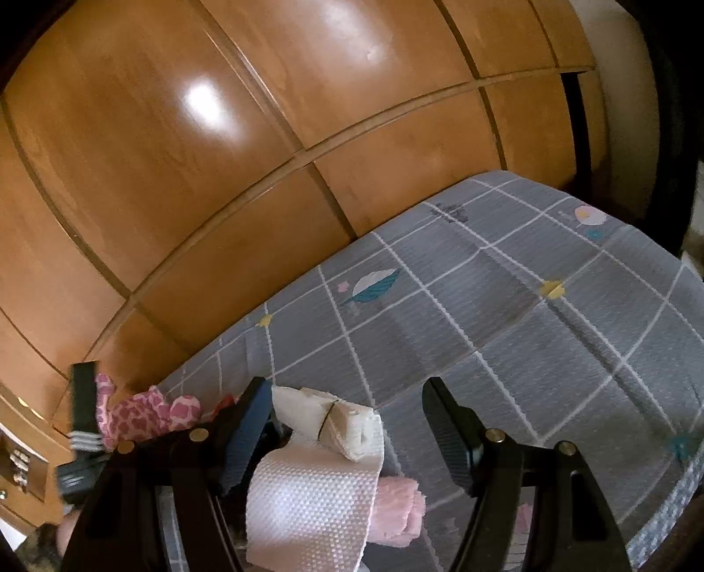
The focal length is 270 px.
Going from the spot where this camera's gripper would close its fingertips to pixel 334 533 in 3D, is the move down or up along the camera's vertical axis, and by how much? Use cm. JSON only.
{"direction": "down", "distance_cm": 10.9}

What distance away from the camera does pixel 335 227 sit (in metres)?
0.45

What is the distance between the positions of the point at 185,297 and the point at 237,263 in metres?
0.12

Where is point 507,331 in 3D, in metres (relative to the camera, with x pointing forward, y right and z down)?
(0.217, 0.148, 0.022)

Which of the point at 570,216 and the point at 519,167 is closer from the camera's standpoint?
the point at 570,216

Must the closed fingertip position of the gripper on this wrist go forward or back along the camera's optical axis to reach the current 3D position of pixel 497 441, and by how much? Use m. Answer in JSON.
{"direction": "back", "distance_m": 0.063}

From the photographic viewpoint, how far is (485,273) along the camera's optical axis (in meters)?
0.27

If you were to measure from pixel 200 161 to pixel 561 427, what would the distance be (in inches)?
20.27

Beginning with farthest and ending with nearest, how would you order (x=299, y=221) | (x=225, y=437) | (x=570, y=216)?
(x=299, y=221) → (x=570, y=216) → (x=225, y=437)

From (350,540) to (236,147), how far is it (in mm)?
459

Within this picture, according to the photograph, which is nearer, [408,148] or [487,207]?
[487,207]

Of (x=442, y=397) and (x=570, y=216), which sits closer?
(x=442, y=397)

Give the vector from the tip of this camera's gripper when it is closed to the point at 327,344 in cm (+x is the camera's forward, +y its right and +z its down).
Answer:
(18.7, -2.3, 0.7)

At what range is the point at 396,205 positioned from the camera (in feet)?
1.49

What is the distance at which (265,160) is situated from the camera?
350 mm

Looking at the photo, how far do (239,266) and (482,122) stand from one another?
542 mm

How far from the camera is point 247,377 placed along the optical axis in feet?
1.12

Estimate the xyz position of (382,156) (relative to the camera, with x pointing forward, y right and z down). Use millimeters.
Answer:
(396, 60, -250)

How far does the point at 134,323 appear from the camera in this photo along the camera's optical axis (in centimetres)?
40.8

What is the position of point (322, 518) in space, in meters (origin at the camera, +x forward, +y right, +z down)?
(0.140, -0.016, 0.141)

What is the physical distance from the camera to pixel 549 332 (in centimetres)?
19.2

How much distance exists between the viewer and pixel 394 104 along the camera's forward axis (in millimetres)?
345

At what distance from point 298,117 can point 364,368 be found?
0.36 metres

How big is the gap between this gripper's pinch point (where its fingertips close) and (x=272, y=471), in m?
0.11

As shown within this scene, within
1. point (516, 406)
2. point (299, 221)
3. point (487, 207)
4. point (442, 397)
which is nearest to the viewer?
point (442, 397)

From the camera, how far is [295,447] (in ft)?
0.77
